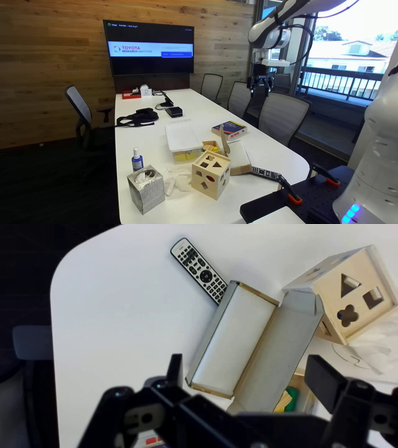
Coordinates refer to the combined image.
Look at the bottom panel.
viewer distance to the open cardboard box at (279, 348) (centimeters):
49.9
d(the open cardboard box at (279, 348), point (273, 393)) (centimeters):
9.8
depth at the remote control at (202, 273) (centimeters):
53.8
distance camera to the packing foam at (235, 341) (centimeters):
53.6
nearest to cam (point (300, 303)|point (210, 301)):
point (300, 303)
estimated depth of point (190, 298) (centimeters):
56.1
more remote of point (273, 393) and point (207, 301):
point (207, 301)
